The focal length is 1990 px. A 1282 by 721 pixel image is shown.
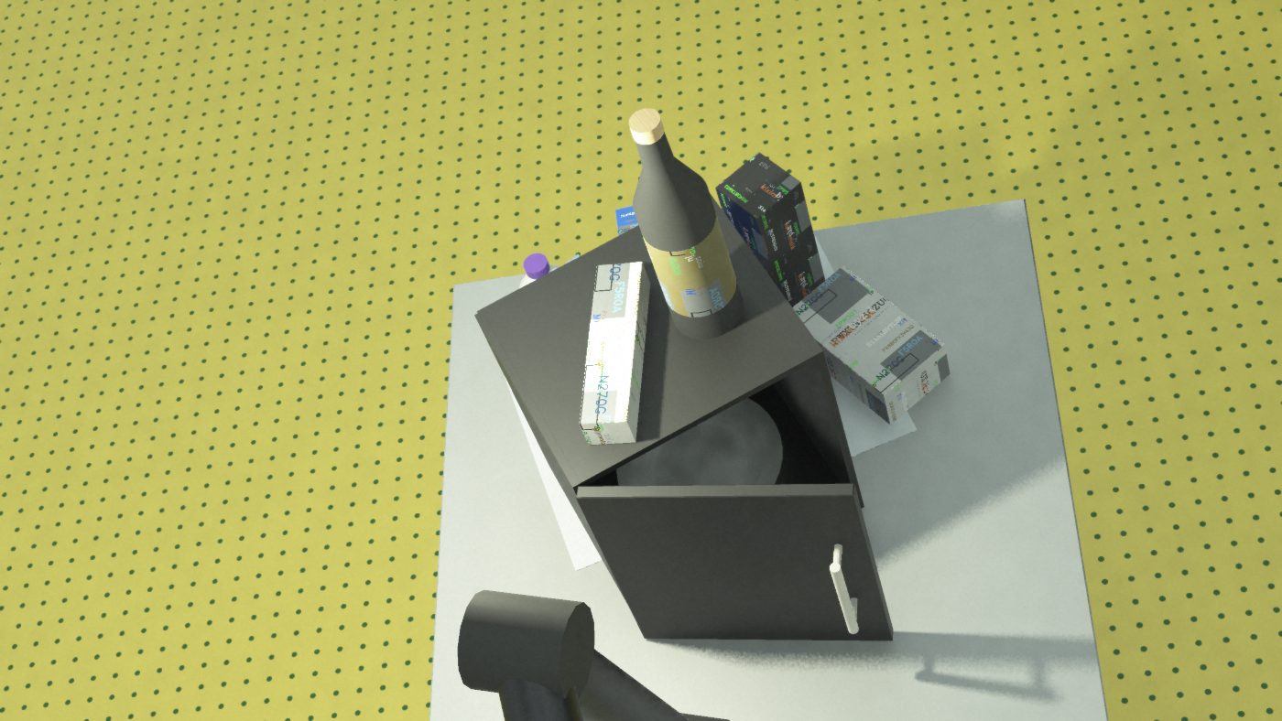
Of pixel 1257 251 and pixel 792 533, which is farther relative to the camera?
pixel 1257 251

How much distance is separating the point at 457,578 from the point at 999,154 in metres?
1.426

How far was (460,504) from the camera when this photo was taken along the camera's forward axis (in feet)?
7.888

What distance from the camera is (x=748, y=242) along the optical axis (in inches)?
93.21

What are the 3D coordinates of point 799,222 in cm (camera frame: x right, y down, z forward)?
(18.8, -16.3, 235.4)

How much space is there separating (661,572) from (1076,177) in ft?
4.810

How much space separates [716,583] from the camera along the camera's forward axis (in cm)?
210.6

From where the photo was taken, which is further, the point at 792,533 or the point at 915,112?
the point at 915,112

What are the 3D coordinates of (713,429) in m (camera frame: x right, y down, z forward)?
(0.086, 0.082, 2.366)

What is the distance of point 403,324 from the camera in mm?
3425

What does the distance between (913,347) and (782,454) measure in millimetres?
197

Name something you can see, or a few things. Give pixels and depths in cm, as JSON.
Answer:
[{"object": "bottle", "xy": [683, 236], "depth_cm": 193.1}]

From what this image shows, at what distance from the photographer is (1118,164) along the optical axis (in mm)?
3276

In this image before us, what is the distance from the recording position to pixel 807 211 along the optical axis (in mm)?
2351

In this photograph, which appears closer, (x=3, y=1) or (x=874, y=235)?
(x=874, y=235)

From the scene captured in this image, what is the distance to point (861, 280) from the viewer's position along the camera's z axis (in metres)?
2.379

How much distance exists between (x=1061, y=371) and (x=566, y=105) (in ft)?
3.543

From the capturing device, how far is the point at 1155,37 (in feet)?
11.199
